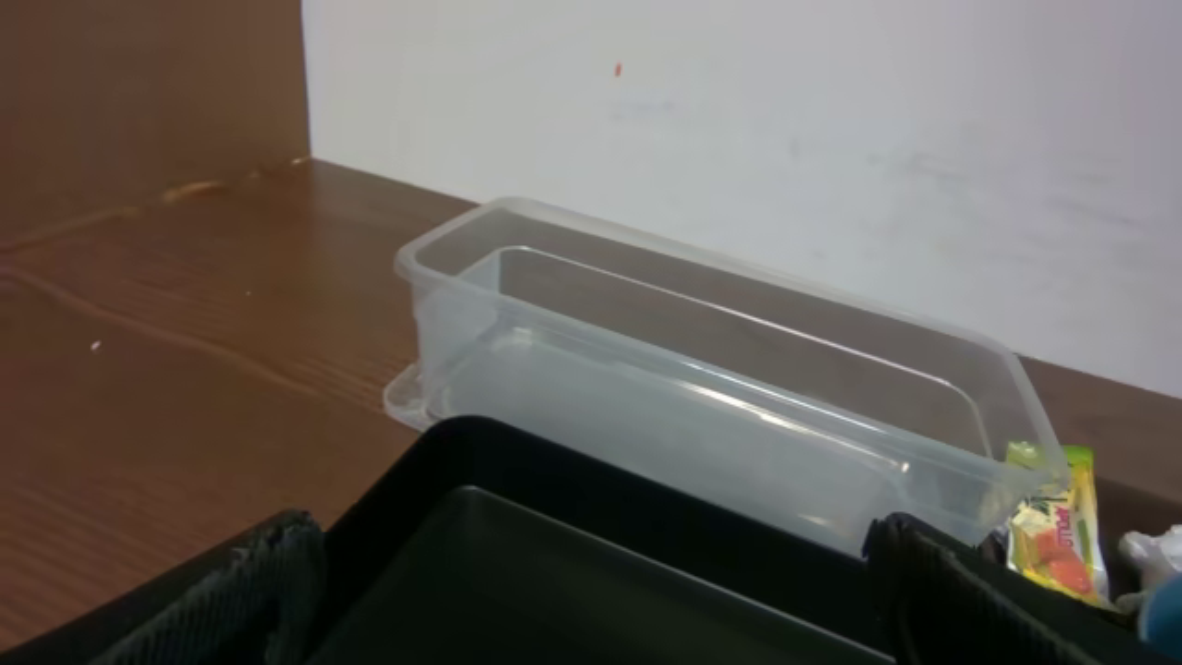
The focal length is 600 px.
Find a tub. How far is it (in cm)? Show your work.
Position in the image: (721, 388)
Opposite edges: (414, 291), (1046, 483)
Span in pixels = √((1046 − 414)² + (483 − 291)²) = 661 px
Real span ≈ 28.8 cm
Depth = focal length × real span ÷ span in pixels = 600 × 28.8 ÷ 661 = 26.1 cm
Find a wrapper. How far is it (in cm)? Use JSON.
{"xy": [1055, 534], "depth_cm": 33.3}
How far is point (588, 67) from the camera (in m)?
0.565
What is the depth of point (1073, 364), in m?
0.554
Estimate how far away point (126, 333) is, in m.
0.380
